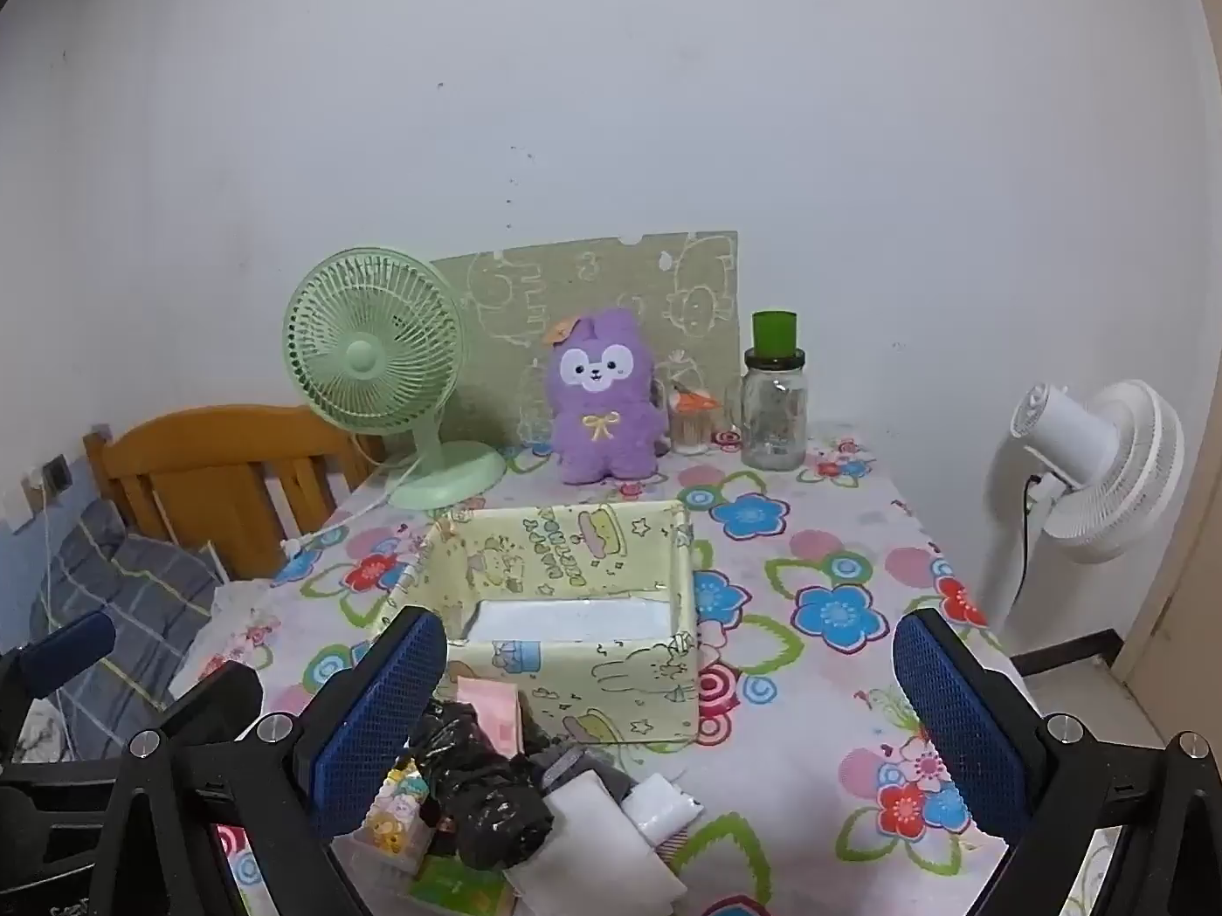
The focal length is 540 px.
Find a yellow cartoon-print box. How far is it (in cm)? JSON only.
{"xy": [622, 690], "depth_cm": 28.2}
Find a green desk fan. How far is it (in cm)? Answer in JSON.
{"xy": [375, 331], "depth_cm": 48.3}
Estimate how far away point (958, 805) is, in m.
0.236
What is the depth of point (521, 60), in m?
0.545
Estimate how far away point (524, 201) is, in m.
0.633
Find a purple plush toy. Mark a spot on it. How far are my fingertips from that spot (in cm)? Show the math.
Where the fingertips would meet: at (673, 607), depth ~ 12.9 cm
Purple plush toy: at (608, 430), depth ~ 62.5 cm
Forward = object depth - fingertip depth = 62.5 - 12.9 = 49.6 cm
Right of the fingertips ~ -7.2 cm
Down from the fingertips ~ -7.0 cm
Straight-line distance = sqrt(forward**2 + right**2 + down**2) = sqrt(49.6**2 + (-7.2)**2 + (-7.0)**2) = 50.6 cm
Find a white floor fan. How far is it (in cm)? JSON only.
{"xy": [1112, 453], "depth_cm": 56.1}
